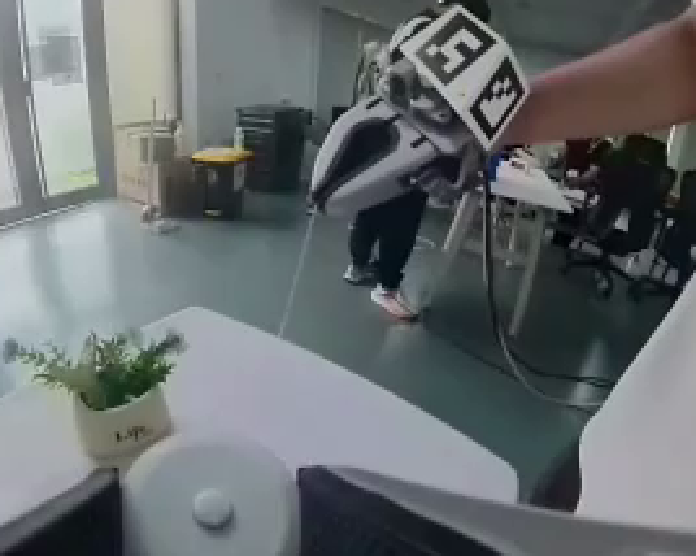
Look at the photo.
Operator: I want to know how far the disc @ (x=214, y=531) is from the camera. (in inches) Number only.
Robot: 3.2
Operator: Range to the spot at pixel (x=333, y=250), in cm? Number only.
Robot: 301.0
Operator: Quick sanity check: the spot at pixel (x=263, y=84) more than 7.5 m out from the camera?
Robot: Nope
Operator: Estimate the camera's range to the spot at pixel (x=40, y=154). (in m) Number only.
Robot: 2.628
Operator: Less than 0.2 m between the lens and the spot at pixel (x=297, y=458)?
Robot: Nope
